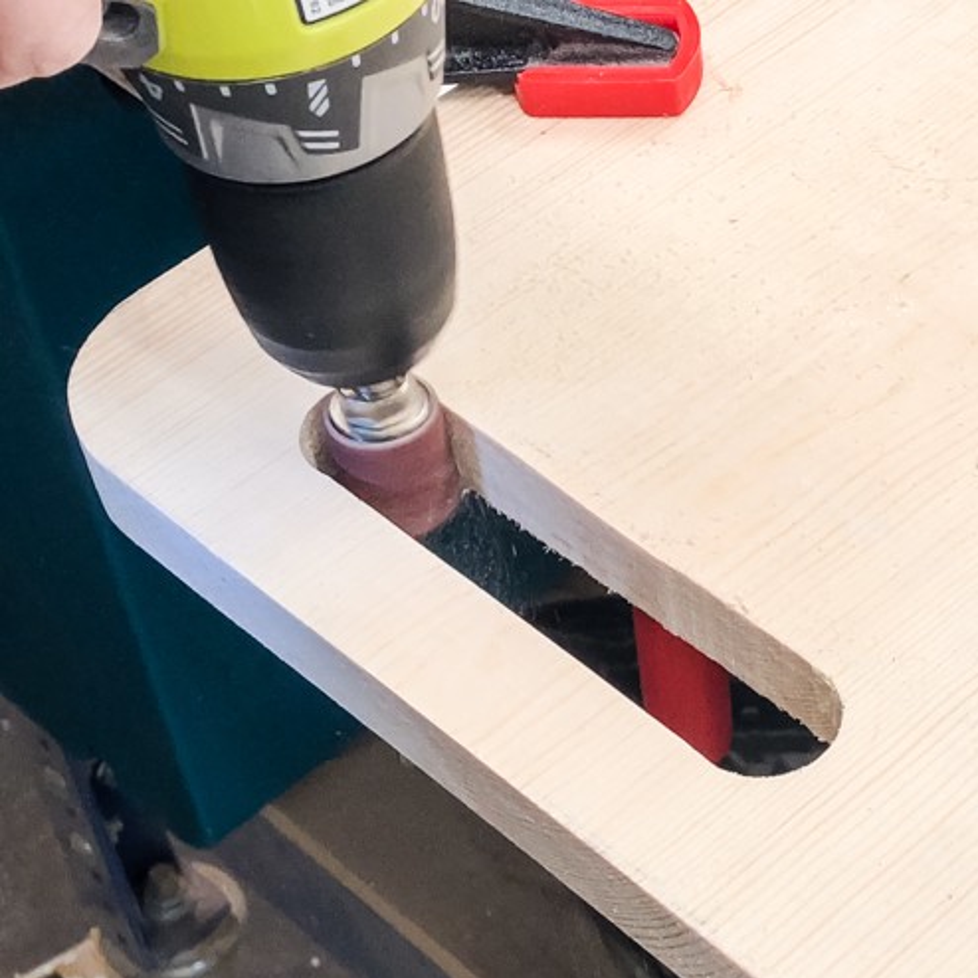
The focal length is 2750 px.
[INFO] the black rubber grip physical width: 4.2 centimetres
